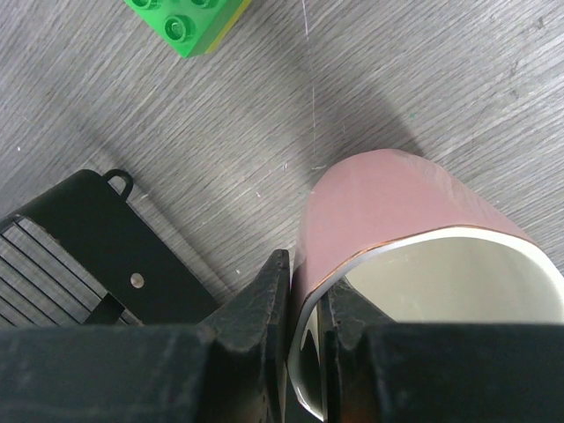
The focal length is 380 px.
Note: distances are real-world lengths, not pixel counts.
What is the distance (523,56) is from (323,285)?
0.147 m

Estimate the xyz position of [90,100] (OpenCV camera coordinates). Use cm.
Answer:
(-10.5, -6.1, 21.7)

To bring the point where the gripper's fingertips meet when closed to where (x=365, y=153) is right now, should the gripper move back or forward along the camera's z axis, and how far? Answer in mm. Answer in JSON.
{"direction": "forward", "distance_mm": 46}

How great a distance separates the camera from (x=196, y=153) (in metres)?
0.222

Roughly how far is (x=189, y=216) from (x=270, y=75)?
104 millimetres

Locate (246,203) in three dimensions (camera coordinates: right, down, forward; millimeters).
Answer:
(-21, -5, 232)

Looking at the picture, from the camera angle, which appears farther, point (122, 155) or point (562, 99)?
point (122, 155)

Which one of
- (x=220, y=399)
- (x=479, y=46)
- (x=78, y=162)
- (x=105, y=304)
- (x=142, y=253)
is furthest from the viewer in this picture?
(x=78, y=162)

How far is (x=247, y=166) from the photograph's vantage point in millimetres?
219

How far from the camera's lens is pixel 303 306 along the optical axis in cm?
10.3

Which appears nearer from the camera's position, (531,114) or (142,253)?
(531,114)

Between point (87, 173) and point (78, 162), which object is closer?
point (87, 173)

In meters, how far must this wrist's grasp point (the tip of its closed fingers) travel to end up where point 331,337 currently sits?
0.075

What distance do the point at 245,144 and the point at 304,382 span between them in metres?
0.135

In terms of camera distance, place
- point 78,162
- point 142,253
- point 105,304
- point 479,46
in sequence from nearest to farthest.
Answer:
point 479,46 → point 105,304 → point 142,253 → point 78,162

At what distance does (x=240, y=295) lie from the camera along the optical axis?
0.327ft

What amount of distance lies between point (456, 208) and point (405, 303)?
0.074 meters

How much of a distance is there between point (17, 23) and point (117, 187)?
0.309 feet

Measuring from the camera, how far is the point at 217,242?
0.252 metres

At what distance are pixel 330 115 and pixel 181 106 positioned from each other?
8.0 cm

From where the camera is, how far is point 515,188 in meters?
0.194

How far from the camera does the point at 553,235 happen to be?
0.667 feet

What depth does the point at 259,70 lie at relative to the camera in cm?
19.1

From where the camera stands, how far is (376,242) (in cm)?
9.8

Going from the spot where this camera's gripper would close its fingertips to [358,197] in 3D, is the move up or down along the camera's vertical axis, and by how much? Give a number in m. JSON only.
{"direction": "up", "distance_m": 0.025}

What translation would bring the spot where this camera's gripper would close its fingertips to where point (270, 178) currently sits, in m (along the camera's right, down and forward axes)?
(-0.015, -0.039, 0.071)

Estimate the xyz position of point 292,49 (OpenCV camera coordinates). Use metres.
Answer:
(0.005, -0.077, 0.183)
